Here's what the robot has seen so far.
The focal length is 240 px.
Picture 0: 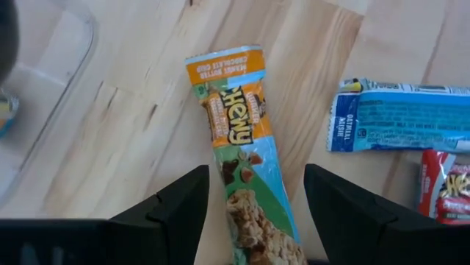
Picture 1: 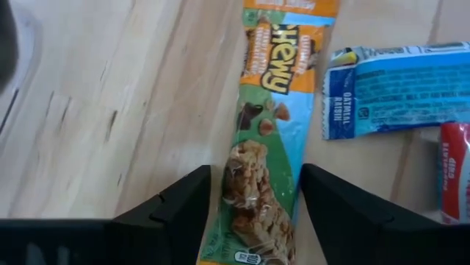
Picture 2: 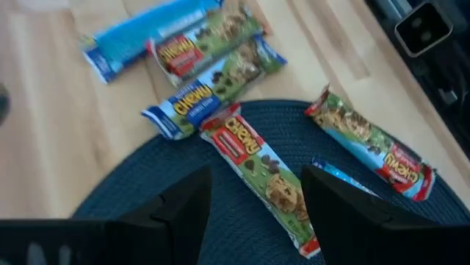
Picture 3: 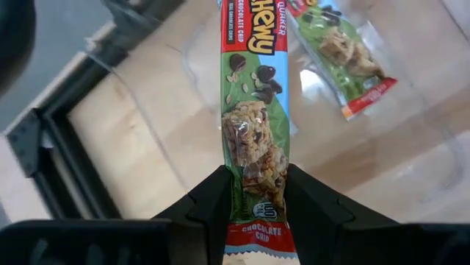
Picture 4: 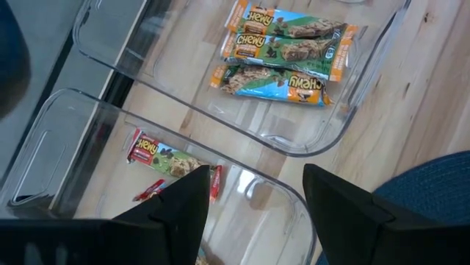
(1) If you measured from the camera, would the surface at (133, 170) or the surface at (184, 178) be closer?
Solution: The surface at (184, 178).
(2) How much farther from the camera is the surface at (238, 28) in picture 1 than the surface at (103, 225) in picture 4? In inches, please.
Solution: 3.3 inches.
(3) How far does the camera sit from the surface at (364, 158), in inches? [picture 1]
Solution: 4.3 inches.
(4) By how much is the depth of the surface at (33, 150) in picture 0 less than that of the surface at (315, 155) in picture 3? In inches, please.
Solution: 2.4 inches.
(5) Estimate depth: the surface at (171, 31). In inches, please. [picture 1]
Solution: 4.8 inches.
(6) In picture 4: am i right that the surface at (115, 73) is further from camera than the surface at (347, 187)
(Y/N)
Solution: Y.
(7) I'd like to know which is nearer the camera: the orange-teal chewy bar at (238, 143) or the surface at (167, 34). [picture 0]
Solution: The orange-teal chewy bar at (238, 143).
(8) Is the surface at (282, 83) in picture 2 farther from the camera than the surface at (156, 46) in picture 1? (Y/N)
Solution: Y.
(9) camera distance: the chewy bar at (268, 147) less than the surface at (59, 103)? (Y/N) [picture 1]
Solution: Y.
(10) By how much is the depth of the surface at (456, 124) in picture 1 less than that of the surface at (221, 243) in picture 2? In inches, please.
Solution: 3.0 inches.
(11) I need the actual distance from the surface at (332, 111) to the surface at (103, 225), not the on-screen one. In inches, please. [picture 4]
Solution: 9.8 inches.
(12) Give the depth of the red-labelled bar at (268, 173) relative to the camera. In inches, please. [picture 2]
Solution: 7.0 inches.
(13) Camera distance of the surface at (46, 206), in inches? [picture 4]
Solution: 11.8 inches.
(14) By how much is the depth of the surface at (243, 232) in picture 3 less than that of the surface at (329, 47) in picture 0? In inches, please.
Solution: 1.9 inches.
